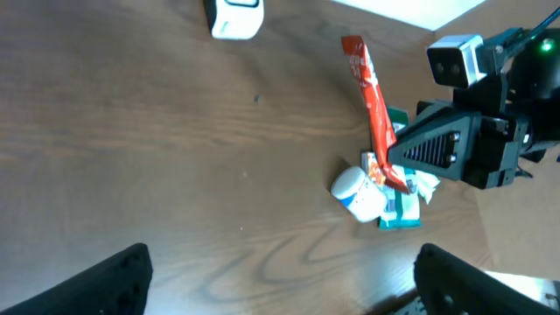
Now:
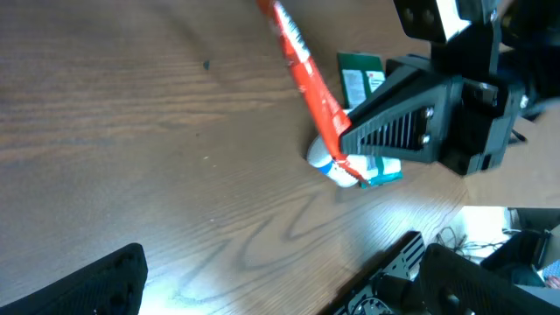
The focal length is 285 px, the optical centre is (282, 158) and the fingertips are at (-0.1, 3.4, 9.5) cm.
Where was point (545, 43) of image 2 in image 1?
[537, 96]
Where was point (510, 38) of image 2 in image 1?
[510, 94]
